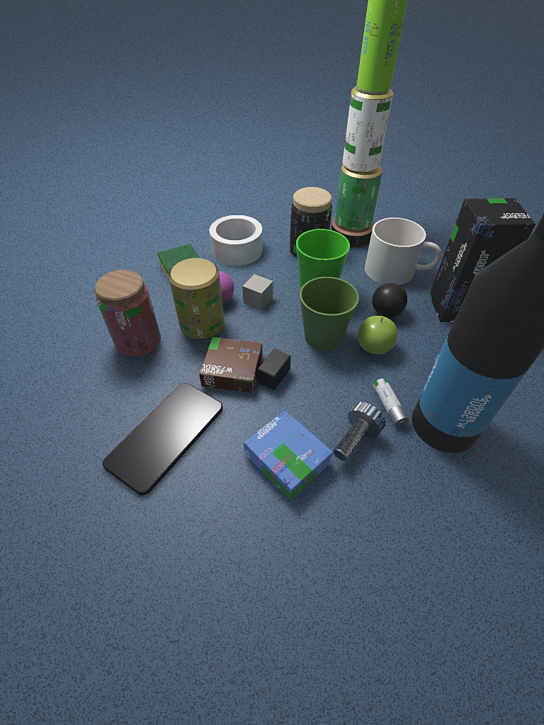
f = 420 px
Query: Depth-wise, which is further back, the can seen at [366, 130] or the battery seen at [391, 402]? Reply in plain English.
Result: Comparing the battery seen at [391, 402] and the can seen at [366, 130], the more distant object is the can.
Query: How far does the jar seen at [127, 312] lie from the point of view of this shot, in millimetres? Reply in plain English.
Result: As far as I can tell, the jar seen at [127, 312] is 588 millimetres from the camera.
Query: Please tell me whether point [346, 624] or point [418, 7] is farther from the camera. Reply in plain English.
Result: Of the pair point [346, 624] and point [418, 7], the one farther out is point [418, 7].
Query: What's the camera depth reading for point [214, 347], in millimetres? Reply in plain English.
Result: Point [214, 347] is at a depth of 634 millimetres.
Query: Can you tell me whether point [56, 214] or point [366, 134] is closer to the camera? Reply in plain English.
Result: Comparing point [56, 214] with point [366, 134], the nearer to the camera is point [366, 134].
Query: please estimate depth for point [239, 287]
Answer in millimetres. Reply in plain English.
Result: Point [239, 287] lies at roughly 770 millimetres from the camera.
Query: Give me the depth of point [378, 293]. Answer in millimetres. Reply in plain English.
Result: The estimated depth of point [378, 293] from the camera is 691 millimetres.
